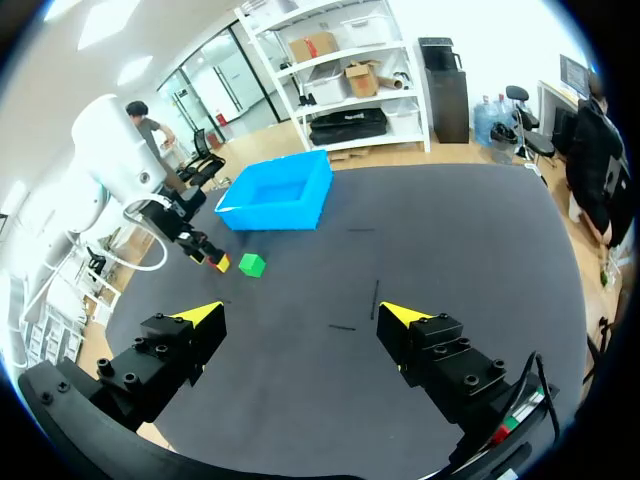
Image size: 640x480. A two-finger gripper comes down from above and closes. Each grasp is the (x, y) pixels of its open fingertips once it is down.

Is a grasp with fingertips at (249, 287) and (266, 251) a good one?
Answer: Yes

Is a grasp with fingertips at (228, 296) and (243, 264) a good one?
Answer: No

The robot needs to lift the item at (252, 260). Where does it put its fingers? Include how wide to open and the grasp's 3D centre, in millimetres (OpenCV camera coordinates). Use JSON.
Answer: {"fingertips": [[247, 285], [262, 252]], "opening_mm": 69, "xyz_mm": [-96, 64, 368]}

